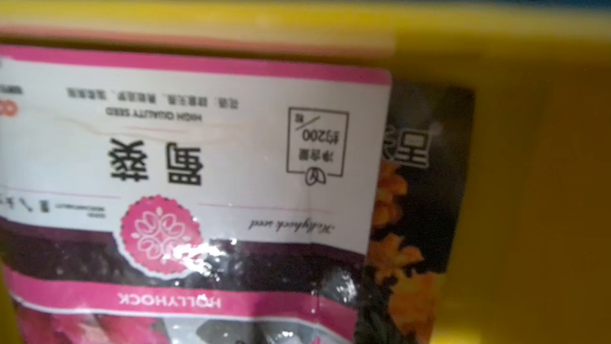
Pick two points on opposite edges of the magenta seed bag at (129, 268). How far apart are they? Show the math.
Physical span ≈ 10.0 cm
Endpoints: (1, 261), (358, 283)
Span in pixels = √((358 - 1)² + (283 - 261)²) = 358 px
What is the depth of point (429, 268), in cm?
9.1
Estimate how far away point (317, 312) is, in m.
0.09
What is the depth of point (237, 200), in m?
0.08
